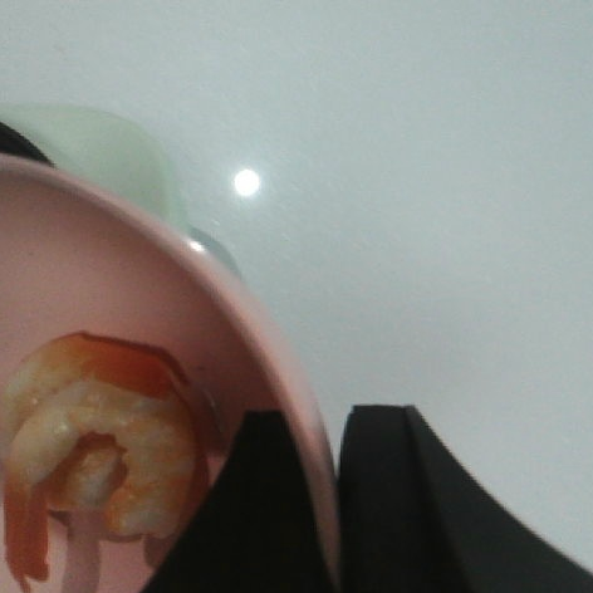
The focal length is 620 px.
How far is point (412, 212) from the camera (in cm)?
28.6
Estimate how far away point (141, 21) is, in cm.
32.3
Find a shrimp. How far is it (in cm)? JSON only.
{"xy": [98, 432], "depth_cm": 14.0}
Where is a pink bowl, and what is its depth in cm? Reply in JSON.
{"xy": [34, 256], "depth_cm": 13.5}
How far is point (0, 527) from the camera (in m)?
0.148
